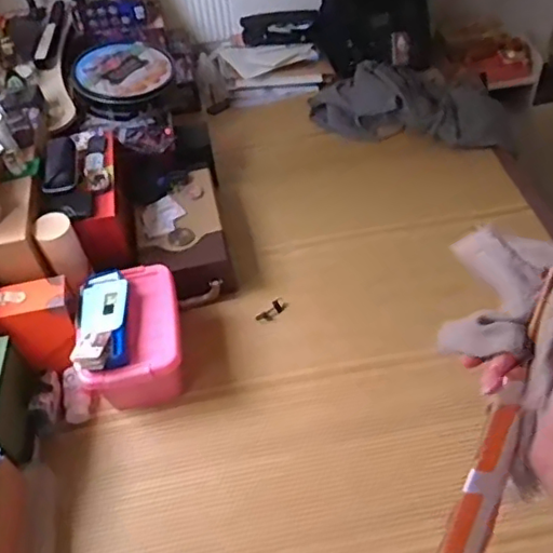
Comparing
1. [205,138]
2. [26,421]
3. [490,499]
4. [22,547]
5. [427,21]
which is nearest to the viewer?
[490,499]

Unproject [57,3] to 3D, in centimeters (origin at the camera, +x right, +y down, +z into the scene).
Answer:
(-61.1, -76.2, 177.0)

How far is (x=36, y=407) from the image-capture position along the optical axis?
3.916 ft

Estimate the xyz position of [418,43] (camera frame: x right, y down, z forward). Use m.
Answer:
(0.447, -0.733, 2.000)

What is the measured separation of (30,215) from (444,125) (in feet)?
3.498

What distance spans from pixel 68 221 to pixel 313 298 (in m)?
0.532

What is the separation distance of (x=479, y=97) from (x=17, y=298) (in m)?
1.277

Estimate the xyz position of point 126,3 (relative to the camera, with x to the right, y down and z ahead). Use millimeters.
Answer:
(-411, -749, 1741)

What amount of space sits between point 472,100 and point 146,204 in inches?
35.82

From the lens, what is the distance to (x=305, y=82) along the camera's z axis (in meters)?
1.905

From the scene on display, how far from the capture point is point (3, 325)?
1159 mm

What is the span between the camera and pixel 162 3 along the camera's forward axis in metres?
1.917

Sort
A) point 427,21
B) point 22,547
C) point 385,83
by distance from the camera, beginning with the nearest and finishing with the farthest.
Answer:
point 22,547 → point 385,83 → point 427,21

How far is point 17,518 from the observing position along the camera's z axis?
1040 mm

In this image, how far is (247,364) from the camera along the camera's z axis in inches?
52.13

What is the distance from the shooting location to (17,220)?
1208 mm

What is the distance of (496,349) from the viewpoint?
1.369ft

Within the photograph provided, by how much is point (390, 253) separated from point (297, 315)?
241 millimetres

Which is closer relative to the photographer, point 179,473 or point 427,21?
point 179,473

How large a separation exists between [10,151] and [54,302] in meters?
0.338

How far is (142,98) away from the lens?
155.2 cm

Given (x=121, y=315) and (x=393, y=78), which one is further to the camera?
(x=393, y=78)
